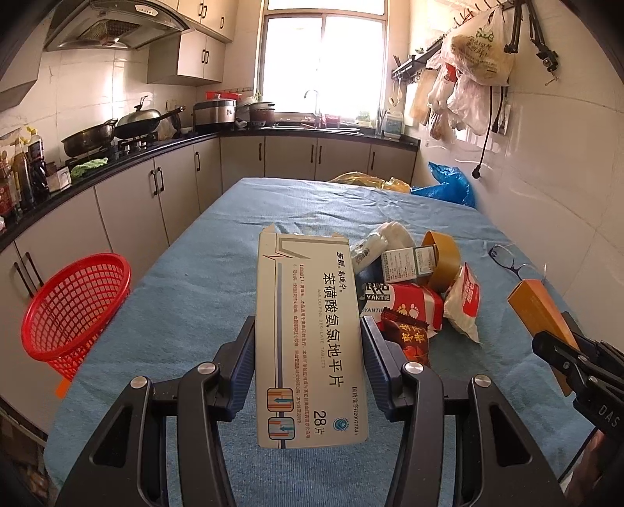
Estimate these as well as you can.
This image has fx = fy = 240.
Q1. Next, the distance between the white tablet box located at (307, 331) and the tape roll located at (445, 256).
A1. Close to 20 centimetres.

Q2. Say which is nearer to the lens: the white tablet box located at (307, 331) or the tape roll located at (445, 256).
A2. It looks like the white tablet box is nearer.

Q3. Which one is closer up, the brown snack wrapper located at (406, 331) or the small carton located at (406, 261)?
A3. The closer one is the brown snack wrapper.

Q4. Where along the depth axis is the white sachet located at (463, 304), counting from the camera?
A4. The camera is 21 centimetres from the white sachet located at (463, 304).

